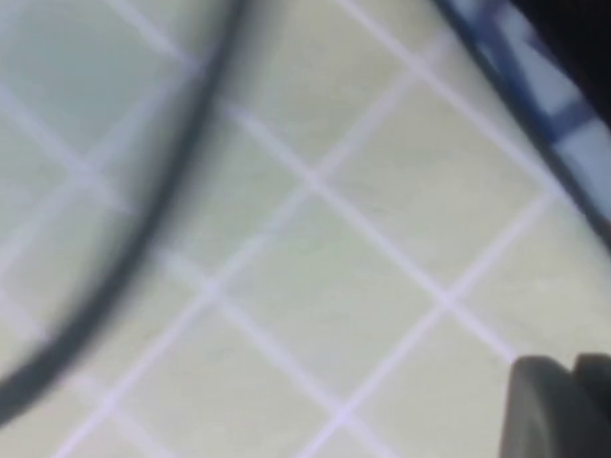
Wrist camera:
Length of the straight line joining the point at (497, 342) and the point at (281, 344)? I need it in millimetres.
roughly 56 mm

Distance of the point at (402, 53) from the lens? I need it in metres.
roughly 0.220 m

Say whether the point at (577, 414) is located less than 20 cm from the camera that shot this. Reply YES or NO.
YES

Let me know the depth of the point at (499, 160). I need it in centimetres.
roughly 21.6 cm

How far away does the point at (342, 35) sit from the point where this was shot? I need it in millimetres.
roughly 221 mm

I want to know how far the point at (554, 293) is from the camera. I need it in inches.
roughly 8.4 in

